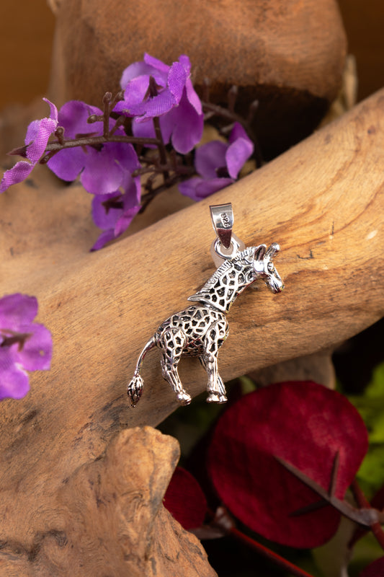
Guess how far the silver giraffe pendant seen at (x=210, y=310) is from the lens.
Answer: It's roughly 12.0 cm from the lens.
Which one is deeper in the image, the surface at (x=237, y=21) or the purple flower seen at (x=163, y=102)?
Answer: I'd go with the surface at (x=237, y=21).
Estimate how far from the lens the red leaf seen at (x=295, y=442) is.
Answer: Its depth is about 13.4 cm.
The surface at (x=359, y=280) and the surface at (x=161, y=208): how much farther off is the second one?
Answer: It's 2.7 cm farther away.
